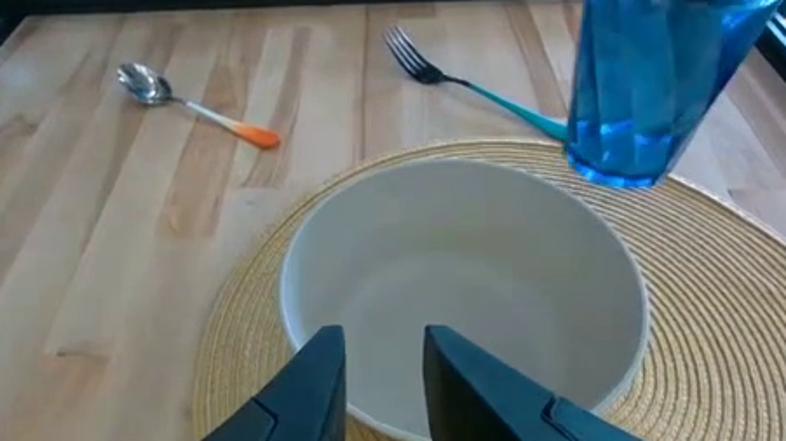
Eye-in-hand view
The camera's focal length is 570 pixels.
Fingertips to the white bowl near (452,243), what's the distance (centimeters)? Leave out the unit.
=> 24.0
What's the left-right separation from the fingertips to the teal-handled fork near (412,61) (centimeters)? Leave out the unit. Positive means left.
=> -5.1
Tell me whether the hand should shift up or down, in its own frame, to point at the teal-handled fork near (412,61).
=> up
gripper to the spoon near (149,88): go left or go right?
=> left
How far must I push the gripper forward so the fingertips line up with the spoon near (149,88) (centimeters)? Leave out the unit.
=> 40.3
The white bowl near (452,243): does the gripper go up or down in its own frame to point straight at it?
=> down
